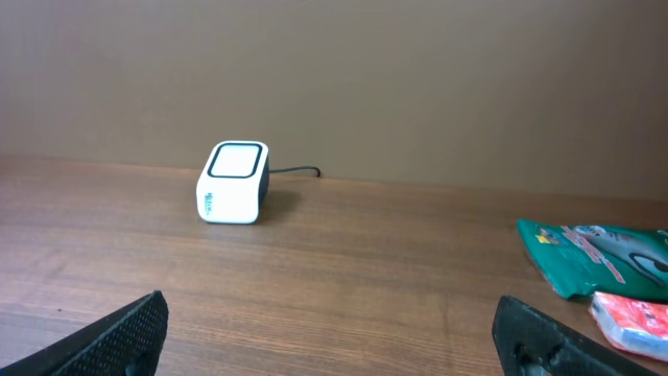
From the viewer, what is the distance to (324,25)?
1.747 feet

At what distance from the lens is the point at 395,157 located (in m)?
0.609

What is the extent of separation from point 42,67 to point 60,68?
0.123ft

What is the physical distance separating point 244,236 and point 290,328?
174 mm

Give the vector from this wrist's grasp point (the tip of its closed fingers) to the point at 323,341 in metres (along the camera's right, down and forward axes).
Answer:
(-0.007, 0.107, 0.215)

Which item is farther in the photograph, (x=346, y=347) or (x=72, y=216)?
(x=72, y=216)

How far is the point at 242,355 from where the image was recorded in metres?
0.294

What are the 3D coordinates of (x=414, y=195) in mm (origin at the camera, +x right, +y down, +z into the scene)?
(143, 16, 576)

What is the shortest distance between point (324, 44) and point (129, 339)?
0.538 metres

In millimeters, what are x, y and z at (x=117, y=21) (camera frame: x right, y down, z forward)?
(-368, -284, 577)

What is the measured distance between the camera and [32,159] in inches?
28.15

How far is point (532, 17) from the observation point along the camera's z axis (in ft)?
1.592

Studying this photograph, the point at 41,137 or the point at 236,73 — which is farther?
the point at 41,137

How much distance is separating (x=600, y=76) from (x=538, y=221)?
240 millimetres

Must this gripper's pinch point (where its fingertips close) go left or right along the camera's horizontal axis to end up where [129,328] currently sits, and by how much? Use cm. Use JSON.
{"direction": "left", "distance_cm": 4.6}

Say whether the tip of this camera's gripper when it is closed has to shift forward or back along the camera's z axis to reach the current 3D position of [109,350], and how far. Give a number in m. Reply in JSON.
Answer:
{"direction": "back", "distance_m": 0.024}

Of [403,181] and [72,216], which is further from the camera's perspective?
[403,181]

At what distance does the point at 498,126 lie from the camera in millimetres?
560

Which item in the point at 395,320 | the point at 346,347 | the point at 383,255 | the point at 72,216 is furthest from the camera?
the point at 72,216

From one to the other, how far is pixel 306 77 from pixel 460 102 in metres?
0.259

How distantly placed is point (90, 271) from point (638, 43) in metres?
0.788

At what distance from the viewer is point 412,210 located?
20.92 inches

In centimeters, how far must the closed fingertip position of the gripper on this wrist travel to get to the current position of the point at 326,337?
24.1

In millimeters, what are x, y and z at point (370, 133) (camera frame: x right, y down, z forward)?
(69, -94, 596)

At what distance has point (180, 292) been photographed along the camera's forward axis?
36.3 centimetres

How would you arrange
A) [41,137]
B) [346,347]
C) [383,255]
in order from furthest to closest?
[41,137] > [383,255] > [346,347]

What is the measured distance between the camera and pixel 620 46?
48.5cm
